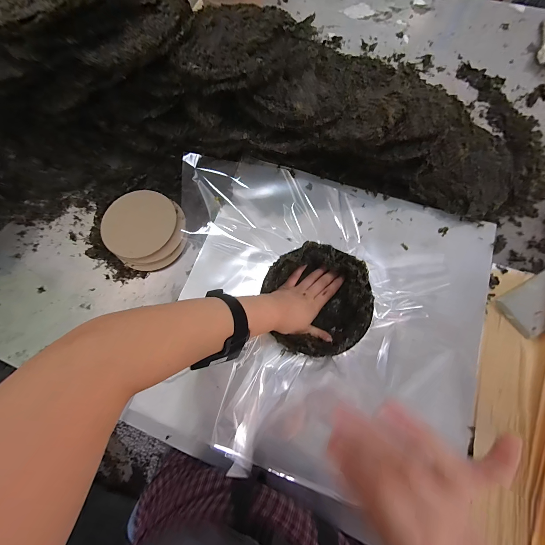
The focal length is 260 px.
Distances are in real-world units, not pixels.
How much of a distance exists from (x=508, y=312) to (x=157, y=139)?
68.9 centimetres

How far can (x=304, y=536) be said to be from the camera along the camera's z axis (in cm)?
32.0

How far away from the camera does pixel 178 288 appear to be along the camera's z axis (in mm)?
482

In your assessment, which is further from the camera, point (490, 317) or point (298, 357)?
point (490, 317)

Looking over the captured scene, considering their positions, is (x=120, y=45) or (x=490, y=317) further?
(x=490, y=317)

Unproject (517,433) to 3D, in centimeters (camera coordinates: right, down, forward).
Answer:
(34.0, 22.4, 36.5)

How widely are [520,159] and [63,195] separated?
0.937 meters

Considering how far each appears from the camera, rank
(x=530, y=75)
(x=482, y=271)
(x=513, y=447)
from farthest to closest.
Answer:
(x=530, y=75), (x=482, y=271), (x=513, y=447)

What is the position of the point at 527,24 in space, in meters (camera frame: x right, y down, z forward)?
(0.617, -0.600, 0.636)

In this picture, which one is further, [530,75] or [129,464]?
[129,464]

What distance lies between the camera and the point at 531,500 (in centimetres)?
33.5

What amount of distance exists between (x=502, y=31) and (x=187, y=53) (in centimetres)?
76.2

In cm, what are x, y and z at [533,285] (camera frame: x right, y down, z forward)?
(42.3, 2.1, 42.8)

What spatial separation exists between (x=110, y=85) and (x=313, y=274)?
0.472m

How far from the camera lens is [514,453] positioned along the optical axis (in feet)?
1.189

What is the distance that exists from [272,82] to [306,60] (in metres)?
0.080

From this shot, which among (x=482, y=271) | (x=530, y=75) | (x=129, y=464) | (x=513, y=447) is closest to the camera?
(x=513, y=447)

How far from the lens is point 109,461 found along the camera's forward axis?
1.025 m

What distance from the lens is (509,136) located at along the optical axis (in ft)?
1.792

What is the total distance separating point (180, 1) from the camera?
416 mm

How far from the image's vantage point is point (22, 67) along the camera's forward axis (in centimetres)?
45.8

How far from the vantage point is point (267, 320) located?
33.8 centimetres

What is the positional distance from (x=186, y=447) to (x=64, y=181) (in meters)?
0.567
